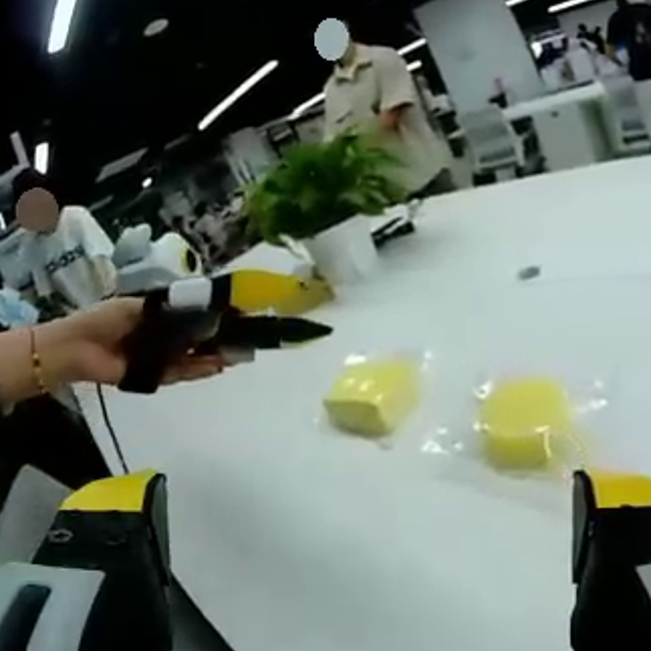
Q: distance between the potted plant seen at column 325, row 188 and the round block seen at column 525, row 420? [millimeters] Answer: 665 mm
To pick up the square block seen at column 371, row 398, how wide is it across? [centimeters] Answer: 10 cm
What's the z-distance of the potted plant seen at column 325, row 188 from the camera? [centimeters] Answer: 86 cm
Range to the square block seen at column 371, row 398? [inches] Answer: 17 in
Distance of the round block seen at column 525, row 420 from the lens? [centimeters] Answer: 31 cm
